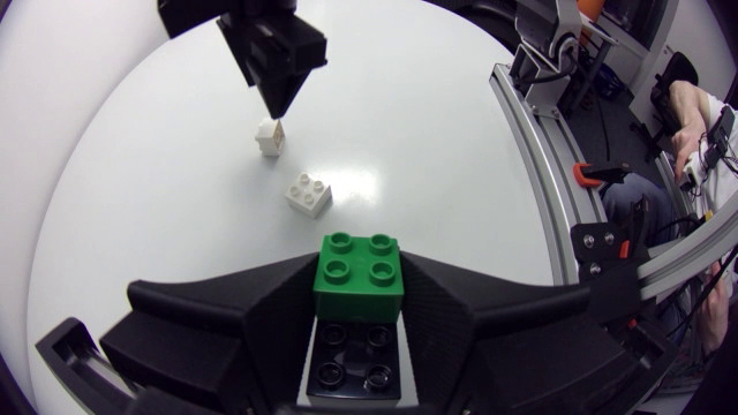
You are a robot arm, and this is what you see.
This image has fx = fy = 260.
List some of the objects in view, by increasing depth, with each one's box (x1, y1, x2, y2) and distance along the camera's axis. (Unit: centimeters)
1. white toy brick: [285, 173, 331, 218]; 23.3 cm
2. white toy brick: [255, 118, 285, 157]; 25.7 cm

